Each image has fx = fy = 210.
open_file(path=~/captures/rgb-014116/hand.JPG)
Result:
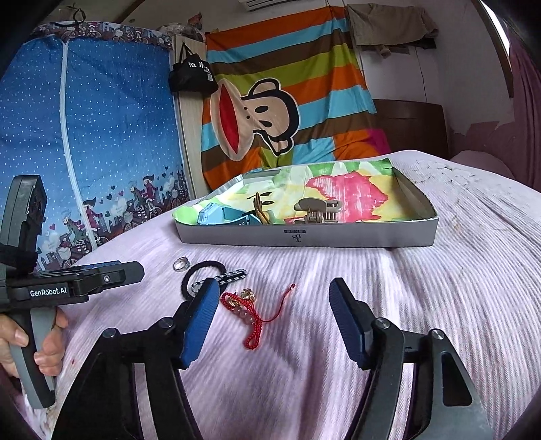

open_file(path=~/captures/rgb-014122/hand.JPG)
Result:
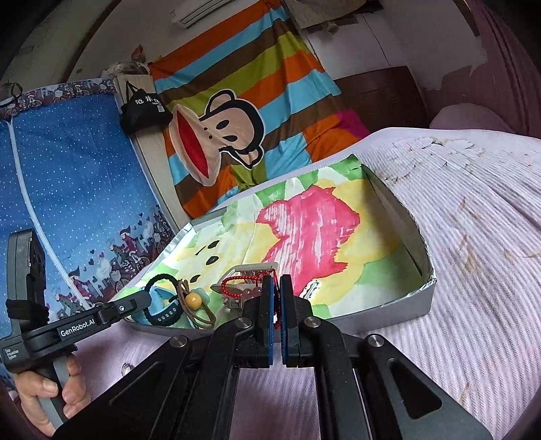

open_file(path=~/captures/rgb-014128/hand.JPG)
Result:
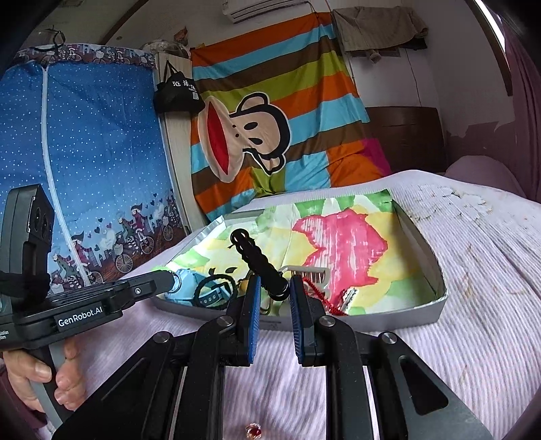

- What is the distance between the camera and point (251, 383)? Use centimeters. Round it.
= 14
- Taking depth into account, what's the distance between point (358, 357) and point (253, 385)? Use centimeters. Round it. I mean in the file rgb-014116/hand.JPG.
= 8
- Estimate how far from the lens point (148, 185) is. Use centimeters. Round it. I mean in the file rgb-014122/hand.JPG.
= 112
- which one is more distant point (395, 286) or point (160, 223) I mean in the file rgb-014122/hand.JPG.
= point (160, 223)
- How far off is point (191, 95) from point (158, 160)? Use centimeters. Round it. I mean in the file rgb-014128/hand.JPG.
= 49
